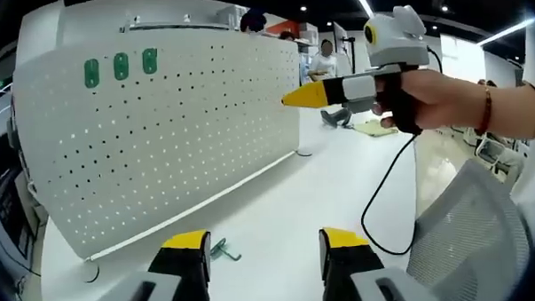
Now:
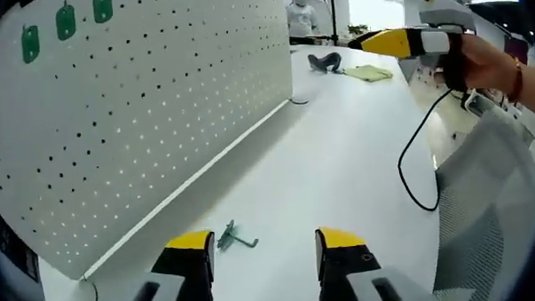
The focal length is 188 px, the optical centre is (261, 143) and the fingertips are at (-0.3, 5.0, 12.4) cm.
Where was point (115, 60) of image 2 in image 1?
[152, 104]
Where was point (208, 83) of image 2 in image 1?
[223, 132]
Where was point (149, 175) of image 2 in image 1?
[156, 199]
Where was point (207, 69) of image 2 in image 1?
[223, 120]
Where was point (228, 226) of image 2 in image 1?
[220, 241]
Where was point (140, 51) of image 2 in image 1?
[174, 101]
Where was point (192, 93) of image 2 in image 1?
[207, 139]
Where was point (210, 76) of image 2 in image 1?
[225, 126]
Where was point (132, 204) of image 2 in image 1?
[138, 217]
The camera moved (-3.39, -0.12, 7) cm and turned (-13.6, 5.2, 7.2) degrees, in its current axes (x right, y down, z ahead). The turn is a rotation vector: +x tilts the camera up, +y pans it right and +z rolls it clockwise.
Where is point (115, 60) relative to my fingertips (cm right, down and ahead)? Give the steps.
Same point in image 1: (152, 104)
Lens distortion: too large to triangulate
Estimated depth ≈ 15.9 cm
Right of the camera ≈ -17.6 cm
Down from the camera ≈ -10.0 cm
From the fingertips = (right, down, depth) - fingertips = (-17.6, -10.0, 15.9) - (-0.3, 5.0, 12.4) = (-17.3, -15.0, 3.5) cm
Between the fingers? no
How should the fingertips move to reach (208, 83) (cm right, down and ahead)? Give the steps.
Same point in image 1: (223, 132)
Lens distortion: small
Corrected for the turn = (223, 132) rotated by (13.6, -5.2, -7.2) degrees = (199, 91)
Parallax in x = 199 - 208 = -9 px, too small to triangulate
Estimated depth ≈ 29.8 cm
Right of the camera ≈ -8.9 cm
Down from the camera ≈ -10.1 cm
From the fingertips = (right, down, depth) - fingertips = (-8.9, -10.1, 29.8) - (-0.3, 5.0, 12.4) = (-8.6, -15.1, 17.4) cm
Between the fingers? no
